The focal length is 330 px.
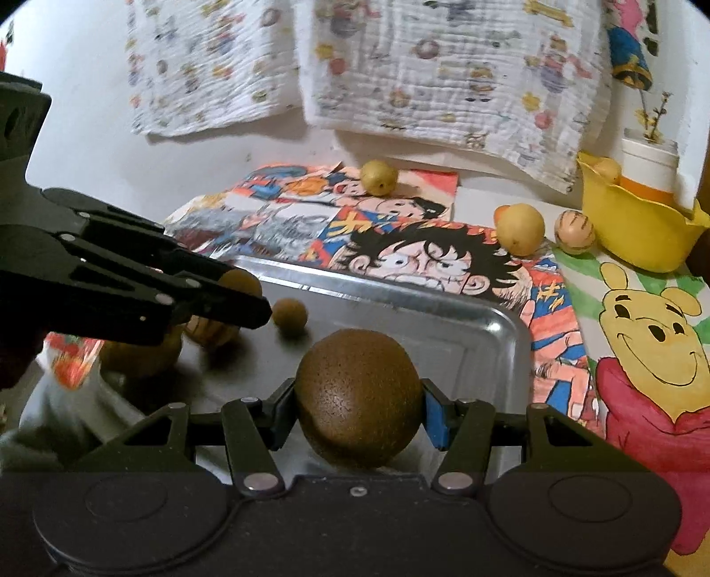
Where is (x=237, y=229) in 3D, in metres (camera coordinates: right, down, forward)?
(-0.156, -0.097, 0.399)

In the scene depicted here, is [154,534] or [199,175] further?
[199,175]

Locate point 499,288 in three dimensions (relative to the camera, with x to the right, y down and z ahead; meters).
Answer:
(0.132, -0.016, 0.292)

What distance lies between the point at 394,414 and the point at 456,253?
26.1cm

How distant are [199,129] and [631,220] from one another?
76.6 centimetres

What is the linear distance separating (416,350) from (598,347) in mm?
156

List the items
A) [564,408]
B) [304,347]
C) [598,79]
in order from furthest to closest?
1. [598,79]
2. [304,347]
3. [564,408]

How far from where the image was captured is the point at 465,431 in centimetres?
7.7

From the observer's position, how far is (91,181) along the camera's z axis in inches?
32.58

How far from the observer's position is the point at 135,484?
4.6cm

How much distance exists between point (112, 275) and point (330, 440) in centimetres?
9.9

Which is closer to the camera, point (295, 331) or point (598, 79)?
point (295, 331)

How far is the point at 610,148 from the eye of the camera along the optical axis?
1.171 ft

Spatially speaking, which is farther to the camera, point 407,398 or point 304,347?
point 304,347

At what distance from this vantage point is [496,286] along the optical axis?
296 mm

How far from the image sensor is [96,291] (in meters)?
0.08

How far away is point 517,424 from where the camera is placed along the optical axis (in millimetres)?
84

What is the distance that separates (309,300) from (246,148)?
47.7 cm

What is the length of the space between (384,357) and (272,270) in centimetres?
22.0

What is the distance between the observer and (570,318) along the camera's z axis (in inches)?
8.98

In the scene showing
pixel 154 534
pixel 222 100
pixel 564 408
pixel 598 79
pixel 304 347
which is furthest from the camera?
pixel 222 100

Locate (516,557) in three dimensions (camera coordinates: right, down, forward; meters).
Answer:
(0.023, 0.037, 0.035)

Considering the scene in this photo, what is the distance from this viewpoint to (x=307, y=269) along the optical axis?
0.30m
